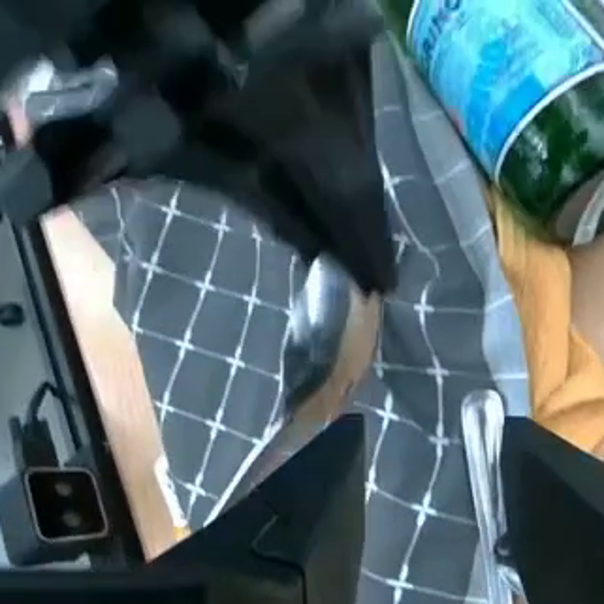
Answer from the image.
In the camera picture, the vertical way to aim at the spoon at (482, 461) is down.
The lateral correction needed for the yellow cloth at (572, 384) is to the right.
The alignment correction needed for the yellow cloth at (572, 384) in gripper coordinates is 7.3 centimeters right and 5.9 centimeters down.
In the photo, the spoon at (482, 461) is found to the right of the gripper.
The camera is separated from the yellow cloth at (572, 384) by 27.2 centimeters.
